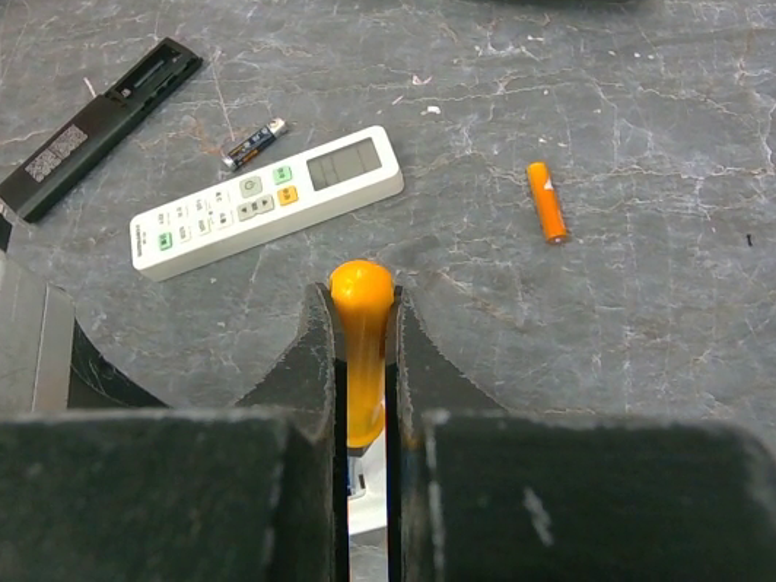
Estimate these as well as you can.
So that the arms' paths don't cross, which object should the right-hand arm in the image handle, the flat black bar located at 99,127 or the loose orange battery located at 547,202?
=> the loose orange battery
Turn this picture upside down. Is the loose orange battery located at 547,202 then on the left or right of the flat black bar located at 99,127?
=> left
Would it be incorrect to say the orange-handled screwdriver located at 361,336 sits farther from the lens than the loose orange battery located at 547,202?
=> yes
